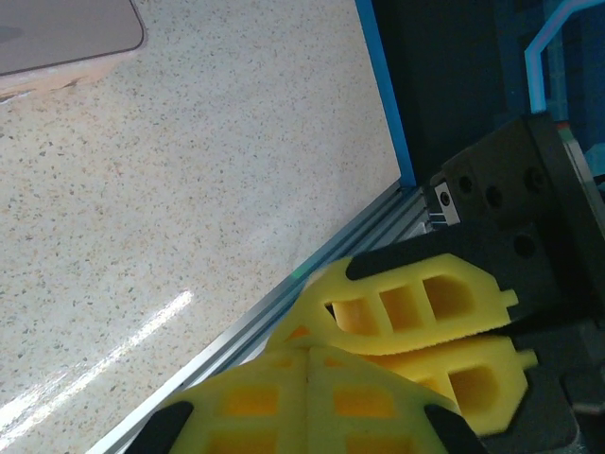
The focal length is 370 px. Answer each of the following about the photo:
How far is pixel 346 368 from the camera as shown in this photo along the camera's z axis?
7.5 cm

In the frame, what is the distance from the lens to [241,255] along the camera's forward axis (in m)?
0.415

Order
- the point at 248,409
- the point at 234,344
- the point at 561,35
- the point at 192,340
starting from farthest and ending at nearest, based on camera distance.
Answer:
the point at 561,35 → the point at 234,344 → the point at 192,340 → the point at 248,409

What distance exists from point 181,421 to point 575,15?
2.018 feet

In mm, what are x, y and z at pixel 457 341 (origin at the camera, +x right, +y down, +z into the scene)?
(38, 28, 90)

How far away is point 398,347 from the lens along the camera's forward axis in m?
0.088

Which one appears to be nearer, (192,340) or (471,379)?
(471,379)

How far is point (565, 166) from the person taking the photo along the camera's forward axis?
0.298 ft

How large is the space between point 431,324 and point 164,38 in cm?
36.7

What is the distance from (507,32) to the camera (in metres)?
0.511

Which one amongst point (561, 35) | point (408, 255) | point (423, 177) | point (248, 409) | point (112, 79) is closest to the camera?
point (248, 409)

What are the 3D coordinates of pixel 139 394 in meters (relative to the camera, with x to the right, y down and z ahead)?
(-0.150, 0.155, 0.335)

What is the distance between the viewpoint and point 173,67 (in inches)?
13.92

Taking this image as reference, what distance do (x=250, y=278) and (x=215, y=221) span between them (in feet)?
0.265

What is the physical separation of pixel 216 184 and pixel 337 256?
0.222 m

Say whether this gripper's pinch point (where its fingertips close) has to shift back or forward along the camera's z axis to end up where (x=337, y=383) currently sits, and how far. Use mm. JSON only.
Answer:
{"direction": "back", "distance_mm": 24}

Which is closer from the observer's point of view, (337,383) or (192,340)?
(337,383)

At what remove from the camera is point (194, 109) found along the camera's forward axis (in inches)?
14.59

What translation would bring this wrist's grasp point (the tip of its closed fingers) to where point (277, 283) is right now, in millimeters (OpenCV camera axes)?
(-32, 36, 362)

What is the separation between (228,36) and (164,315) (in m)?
0.300

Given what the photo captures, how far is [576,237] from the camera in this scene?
8.8 cm

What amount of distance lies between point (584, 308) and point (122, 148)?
0.337 metres

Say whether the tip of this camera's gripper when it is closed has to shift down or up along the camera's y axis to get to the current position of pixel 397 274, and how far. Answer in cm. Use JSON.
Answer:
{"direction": "up", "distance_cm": 2.2}

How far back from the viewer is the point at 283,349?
8.6 centimetres

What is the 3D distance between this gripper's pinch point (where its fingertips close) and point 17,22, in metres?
0.241

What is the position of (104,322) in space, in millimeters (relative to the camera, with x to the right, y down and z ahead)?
(-170, 82, 314)
